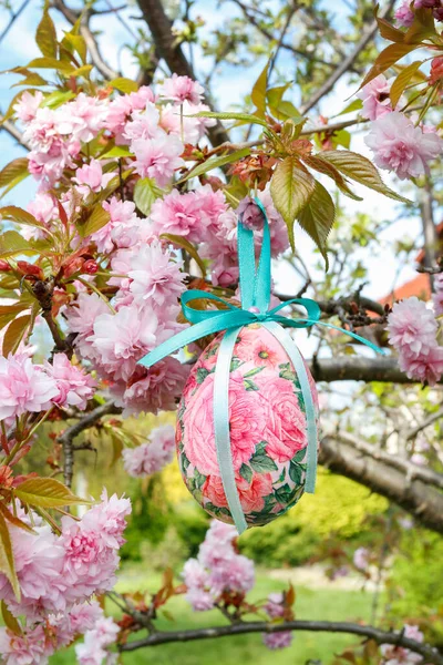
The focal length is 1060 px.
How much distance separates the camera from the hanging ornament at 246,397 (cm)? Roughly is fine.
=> About 55 cm.
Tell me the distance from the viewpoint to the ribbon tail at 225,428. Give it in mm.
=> About 539 mm.
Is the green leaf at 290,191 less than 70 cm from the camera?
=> Yes.
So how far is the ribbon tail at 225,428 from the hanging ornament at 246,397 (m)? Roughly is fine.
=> About 0.02 m.
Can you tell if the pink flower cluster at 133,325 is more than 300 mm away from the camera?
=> Yes.
